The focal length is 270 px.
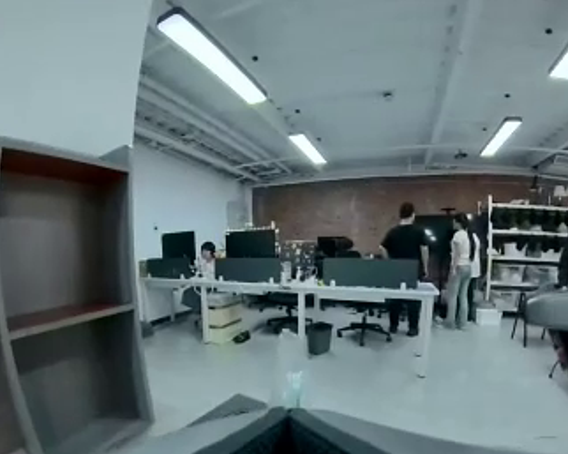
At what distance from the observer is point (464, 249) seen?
3169 millimetres

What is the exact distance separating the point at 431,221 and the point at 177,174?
177.42 inches

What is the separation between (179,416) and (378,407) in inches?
57.03

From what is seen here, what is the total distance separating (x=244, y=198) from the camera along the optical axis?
19.517ft

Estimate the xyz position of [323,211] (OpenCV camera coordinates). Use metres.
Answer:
(0.798, -0.330, 5.367)

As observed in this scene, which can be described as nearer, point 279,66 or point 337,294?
point 337,294

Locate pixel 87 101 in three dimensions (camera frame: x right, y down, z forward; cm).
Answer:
(-45.7, -31.5, 53.2)

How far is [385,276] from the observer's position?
2192 millimetres

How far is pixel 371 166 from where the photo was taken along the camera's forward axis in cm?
508.2

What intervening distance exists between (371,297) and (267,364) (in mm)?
1221

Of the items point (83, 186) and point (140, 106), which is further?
point (140, 106)

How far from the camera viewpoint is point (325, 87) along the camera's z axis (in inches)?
117.79

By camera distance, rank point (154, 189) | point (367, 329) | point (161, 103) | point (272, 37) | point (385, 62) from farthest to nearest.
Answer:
point (154, 189), point (367, 329), point (161, 103), point (385, 62), point (272, 37)

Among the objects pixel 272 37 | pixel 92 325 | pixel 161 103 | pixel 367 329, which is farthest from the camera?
pixel 367 329

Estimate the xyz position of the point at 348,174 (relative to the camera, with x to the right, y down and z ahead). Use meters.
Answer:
(1.267, -1.069, 5.239)

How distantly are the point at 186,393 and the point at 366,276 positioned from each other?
1.830 meters

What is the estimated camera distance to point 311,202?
17.944 ft

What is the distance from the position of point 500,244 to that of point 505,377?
2.936 m

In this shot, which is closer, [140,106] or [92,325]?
[92,325]

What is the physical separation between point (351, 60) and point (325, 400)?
3.101 meters

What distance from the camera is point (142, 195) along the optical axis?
3713 mm

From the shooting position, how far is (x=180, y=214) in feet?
14.455

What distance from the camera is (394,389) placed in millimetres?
1813
